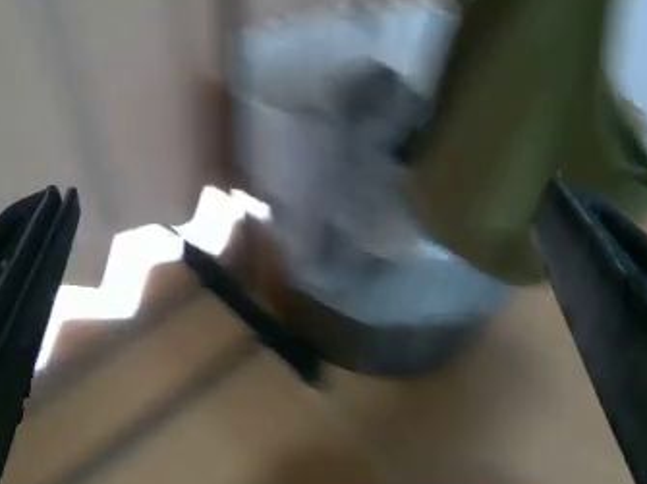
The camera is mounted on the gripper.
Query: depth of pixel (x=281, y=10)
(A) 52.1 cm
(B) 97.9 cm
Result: (B) 97.9 cm
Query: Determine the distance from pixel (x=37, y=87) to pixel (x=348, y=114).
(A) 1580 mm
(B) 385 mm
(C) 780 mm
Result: (B) 385 mm
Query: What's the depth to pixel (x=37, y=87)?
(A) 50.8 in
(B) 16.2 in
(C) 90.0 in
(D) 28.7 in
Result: (D) 28.7 in
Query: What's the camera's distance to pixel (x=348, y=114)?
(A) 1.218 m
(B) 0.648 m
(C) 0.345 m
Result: (B) 0.648 m
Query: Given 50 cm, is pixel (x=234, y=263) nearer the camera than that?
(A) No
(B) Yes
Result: (A) No
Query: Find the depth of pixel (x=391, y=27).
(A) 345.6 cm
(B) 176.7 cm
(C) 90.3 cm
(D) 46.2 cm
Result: (C) 90.3 cm
